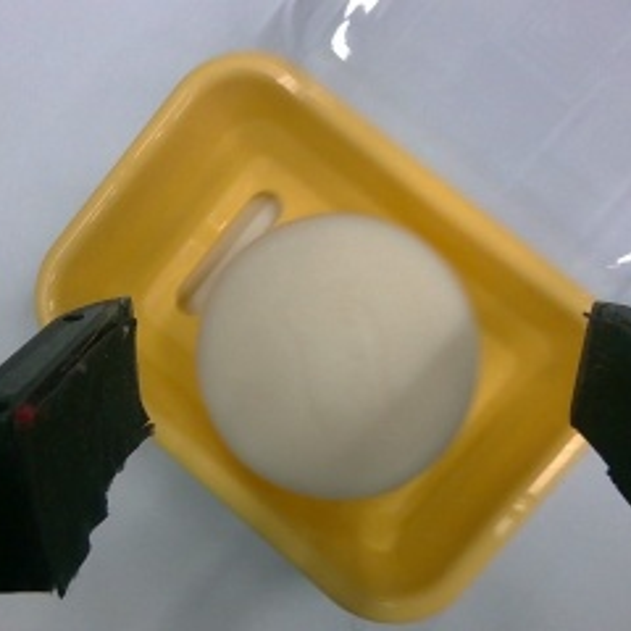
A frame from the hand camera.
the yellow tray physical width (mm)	126
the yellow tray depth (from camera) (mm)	146
